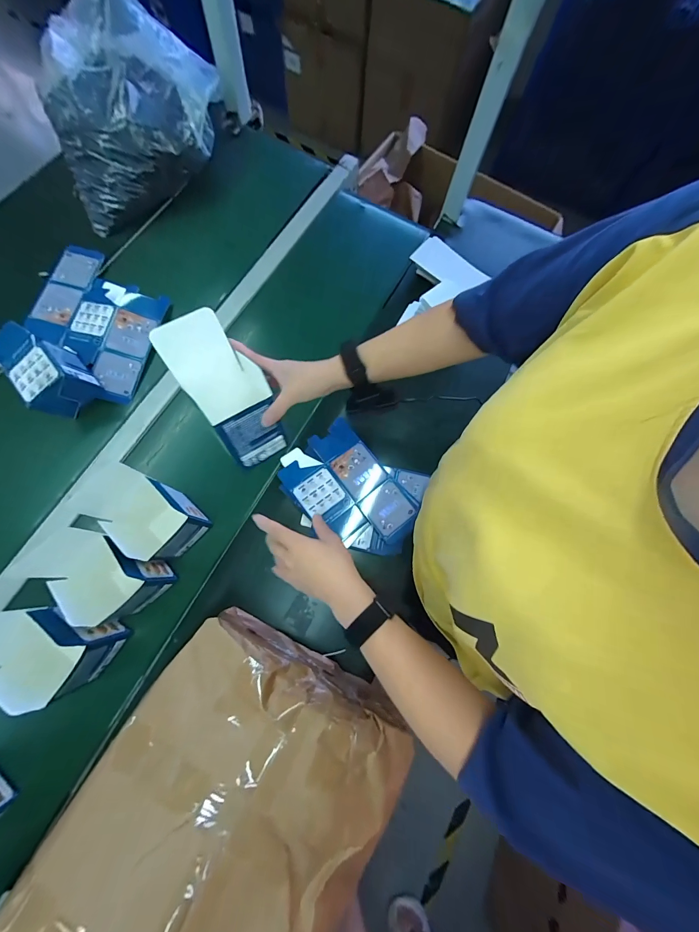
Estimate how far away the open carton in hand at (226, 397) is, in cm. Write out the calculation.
Edges: (175, 319), (277, 454)
Actual size ≈ 21.6 cm
Size in pixels = √((277 - 175)² + (454 - 319)²) = 169 px
Focal length ≈ 330 px
Distance = focal length · actual size / size in pixels = 330 · 21.6 / 169 = 42.2 cm
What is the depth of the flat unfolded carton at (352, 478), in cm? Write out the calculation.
Edges: (280, 458), (403, 546)
Actual size ≈ 27.2 cm
Size in pixels = √((403 - 280)² + (546 - 458)²) = 151 px
Distance = focal length · actual size / size in pixels = 330 · 27.2 / 151 = 59.4 cm
